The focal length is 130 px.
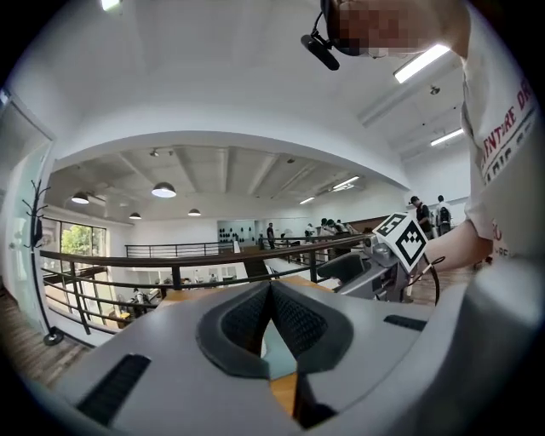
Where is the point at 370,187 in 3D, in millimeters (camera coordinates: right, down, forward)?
(4403, -1347, 4739)

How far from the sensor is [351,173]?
4731 millimetres

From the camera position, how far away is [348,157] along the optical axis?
5.749 feet

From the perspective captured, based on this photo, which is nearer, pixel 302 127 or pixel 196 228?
pixel 302 127

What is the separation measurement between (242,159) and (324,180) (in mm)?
3810

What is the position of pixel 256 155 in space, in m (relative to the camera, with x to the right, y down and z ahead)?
(-0.466, -2.130, 4.072)

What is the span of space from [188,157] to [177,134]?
3350 millimetres

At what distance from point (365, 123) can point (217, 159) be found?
14.721 ft

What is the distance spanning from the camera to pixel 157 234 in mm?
5263

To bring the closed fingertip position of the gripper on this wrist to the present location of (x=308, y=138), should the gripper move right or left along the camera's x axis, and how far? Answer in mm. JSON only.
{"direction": "right", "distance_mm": 493}

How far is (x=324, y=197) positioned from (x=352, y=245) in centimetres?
493.2

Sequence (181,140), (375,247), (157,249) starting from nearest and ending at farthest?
(375,247) < (181,140) < (157,249)

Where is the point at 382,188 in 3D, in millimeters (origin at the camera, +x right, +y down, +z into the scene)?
(4654, -1237, 4276)

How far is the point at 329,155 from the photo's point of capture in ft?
5.32

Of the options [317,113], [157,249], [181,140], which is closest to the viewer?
[181,140]

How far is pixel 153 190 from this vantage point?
6.810 ft

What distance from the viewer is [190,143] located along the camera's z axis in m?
1.14

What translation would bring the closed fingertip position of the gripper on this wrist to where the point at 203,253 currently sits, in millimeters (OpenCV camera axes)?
(-3491, 1782, 6068)

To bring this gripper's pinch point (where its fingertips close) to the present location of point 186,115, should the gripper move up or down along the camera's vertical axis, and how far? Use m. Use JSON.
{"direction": "up", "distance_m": 1.144}

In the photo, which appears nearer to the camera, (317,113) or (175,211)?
(317,113)

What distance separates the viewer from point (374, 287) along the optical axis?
0.474 ft

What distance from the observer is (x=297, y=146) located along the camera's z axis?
4.711 feet

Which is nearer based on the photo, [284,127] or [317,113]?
[284,127]

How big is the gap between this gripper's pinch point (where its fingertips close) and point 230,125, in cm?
151.5

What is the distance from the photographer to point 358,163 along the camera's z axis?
1828mm

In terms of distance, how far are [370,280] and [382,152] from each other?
403.1cm

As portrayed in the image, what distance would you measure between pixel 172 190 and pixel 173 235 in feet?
15.11
